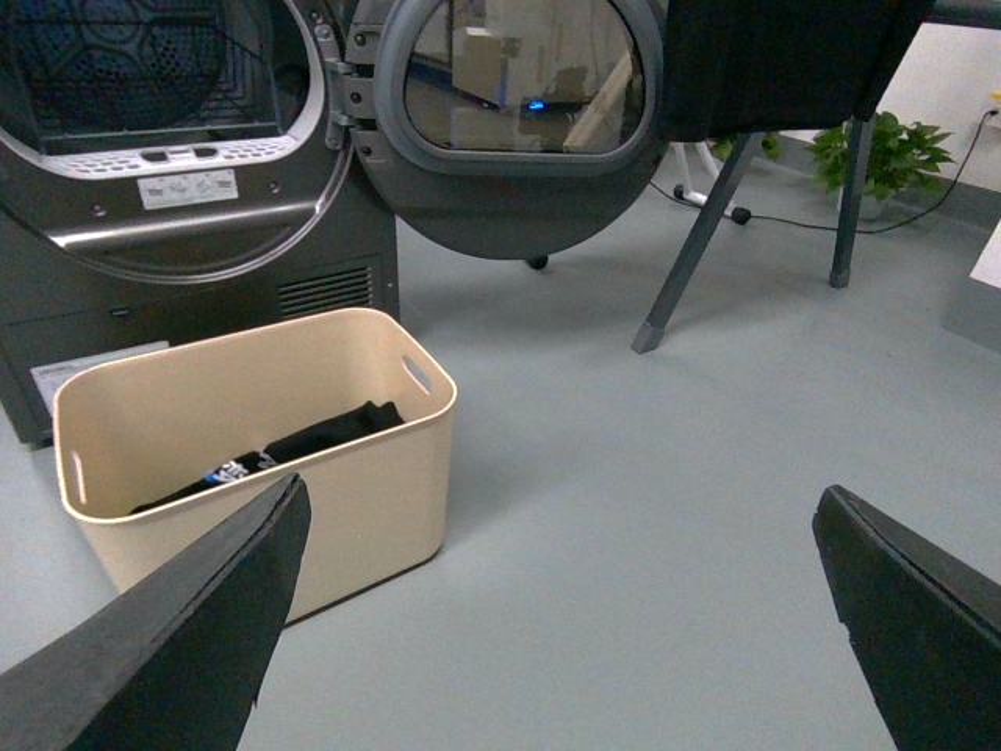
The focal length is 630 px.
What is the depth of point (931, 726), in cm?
7.7
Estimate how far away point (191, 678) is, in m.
0.070
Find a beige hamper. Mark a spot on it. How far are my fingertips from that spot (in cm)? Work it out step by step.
Where the fingertips would meet: at (563, 498), depth ≈ 10.2 cm
Beige hamper: at (338, 468), depth ≈ 58.5 cm
Ahead = object depth - fingertip depth = 58.5 - 10.2 = 48.3 cm
Right of the fingertips ≈ -16.1 cm
Down from the fingertips ≈ 6.0 cm
Distance = sqrt(ahead^2 + right^2 + down^2) = sqrt(48.3^2 + (-16.1)^2 + 6.0^2) = 51.3 cm
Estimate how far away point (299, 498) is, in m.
0.097
